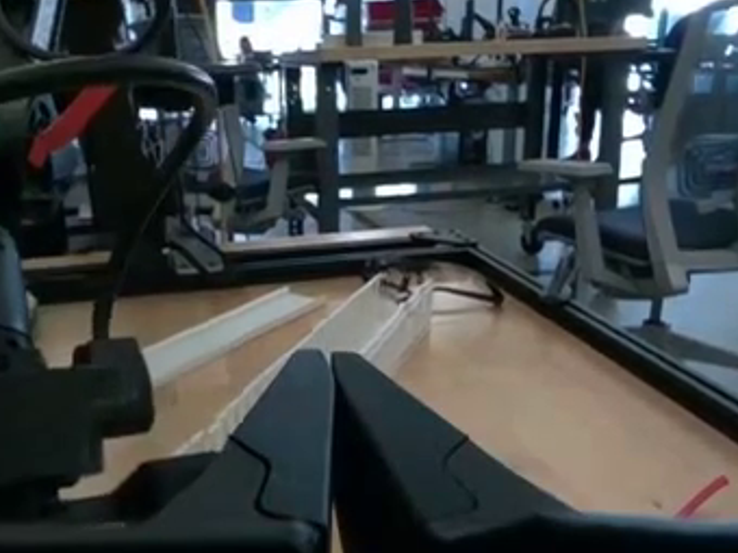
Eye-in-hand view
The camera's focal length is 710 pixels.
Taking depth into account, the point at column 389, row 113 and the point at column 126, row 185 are 259.2 centimeters apart.
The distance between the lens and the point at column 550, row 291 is 70.2 centimeters.
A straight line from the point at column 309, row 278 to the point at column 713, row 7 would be 142.5 centimeters long.
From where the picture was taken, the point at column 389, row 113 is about 315.0 centimeters away.
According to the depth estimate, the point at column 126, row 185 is 65.5 centimeters from the camera.
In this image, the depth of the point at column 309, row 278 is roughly 76.7 centimeters.
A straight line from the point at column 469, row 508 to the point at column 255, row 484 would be 1.9 centimeters long.
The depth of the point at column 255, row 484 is 6.5 centimeters.
